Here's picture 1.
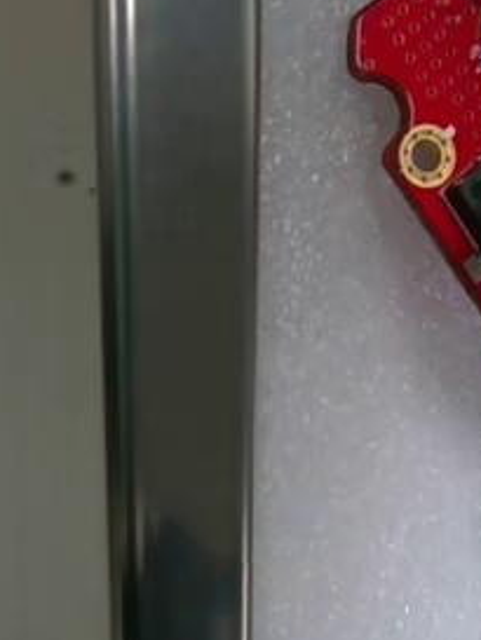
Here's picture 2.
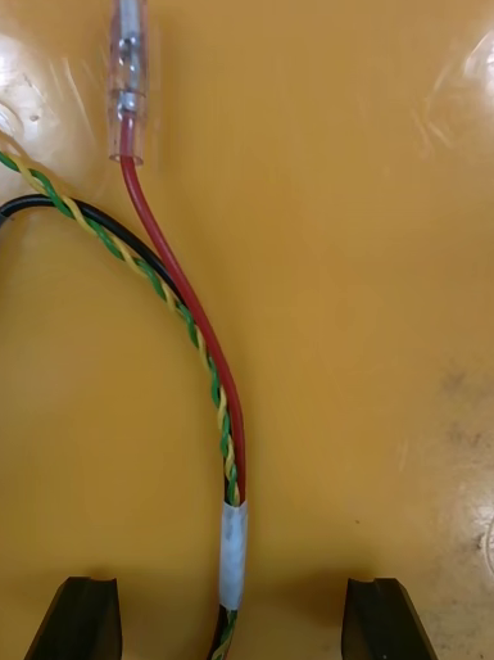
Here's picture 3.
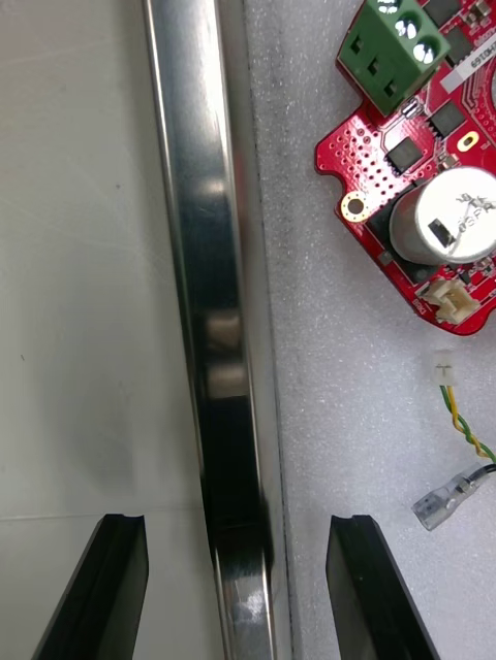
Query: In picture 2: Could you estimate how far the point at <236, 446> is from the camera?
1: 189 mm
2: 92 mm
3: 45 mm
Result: 2
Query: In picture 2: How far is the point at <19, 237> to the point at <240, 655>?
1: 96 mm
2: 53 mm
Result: 1
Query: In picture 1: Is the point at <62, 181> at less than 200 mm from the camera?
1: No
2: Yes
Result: 2
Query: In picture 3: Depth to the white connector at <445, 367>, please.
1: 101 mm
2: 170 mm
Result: 1
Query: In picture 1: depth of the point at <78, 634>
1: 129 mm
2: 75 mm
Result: 1
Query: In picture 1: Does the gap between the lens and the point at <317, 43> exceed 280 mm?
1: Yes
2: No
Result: 2
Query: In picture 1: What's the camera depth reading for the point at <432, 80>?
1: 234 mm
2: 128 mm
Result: 2
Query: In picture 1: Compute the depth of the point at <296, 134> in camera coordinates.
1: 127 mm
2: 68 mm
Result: 1
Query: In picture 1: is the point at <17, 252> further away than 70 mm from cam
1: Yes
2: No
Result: 1
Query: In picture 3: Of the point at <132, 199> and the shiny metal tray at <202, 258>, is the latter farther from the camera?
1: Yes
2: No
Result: 2
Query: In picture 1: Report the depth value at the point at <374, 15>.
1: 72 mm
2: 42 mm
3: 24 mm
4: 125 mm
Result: 4
